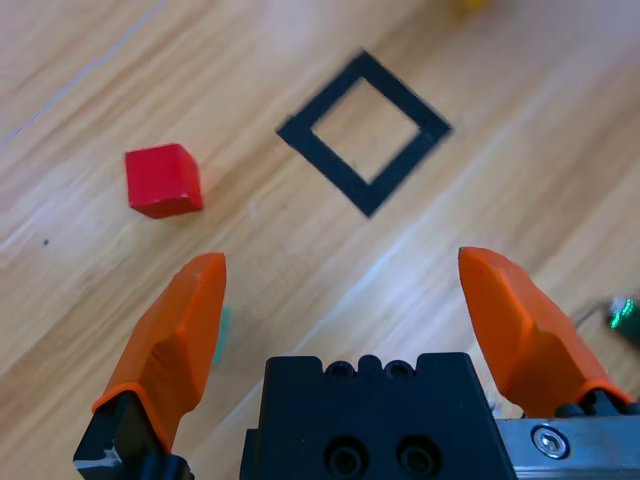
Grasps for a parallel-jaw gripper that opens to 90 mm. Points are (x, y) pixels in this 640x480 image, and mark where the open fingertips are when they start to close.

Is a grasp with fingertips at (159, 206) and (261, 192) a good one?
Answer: No

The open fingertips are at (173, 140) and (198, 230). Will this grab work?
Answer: Yes

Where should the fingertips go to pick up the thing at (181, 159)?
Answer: [[136, 229], [206, 147]]

